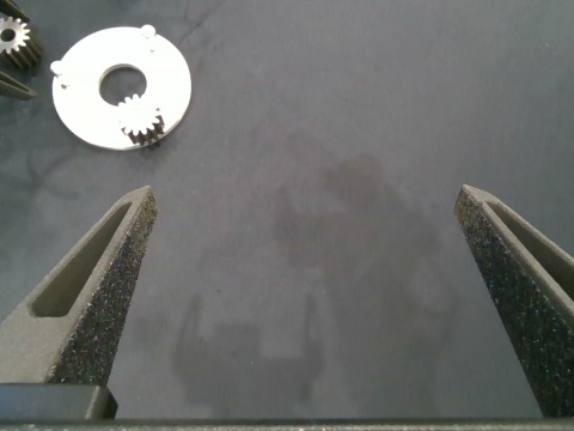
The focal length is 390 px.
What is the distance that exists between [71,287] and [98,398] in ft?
0.106

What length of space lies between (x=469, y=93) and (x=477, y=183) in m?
0.106

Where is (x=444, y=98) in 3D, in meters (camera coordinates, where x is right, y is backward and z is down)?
(0.173, -0.437, -0.129)

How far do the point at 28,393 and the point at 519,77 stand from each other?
53.5 cm

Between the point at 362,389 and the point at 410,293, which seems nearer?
the point at 362,389

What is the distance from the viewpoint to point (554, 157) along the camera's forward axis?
0.434 m

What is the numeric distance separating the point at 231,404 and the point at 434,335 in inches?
7.82

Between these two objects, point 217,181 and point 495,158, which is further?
point 495,158

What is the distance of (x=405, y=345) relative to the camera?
0.368 metres

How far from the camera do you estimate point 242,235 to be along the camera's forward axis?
0.375 m

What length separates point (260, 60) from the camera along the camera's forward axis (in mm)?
424

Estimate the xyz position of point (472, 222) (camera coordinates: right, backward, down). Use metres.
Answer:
(0.056, -0.119, 0.002)

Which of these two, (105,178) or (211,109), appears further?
(211,109)

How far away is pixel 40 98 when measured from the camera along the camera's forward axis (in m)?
0.386

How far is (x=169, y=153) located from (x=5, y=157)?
0.524 feet

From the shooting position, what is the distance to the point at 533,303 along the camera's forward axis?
89 millimetres

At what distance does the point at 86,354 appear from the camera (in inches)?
3.02

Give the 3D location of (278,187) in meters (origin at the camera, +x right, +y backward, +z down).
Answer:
(-0.010, -0.391, -0.028)

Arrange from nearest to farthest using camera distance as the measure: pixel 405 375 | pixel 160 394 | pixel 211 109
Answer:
pixel 160 394
pixel 405 375
pixel 211 109

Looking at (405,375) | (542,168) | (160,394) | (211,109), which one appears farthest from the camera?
(542,168)

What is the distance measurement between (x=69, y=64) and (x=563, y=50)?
558 millimetres

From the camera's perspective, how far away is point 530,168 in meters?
0.427

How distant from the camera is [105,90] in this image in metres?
0.394
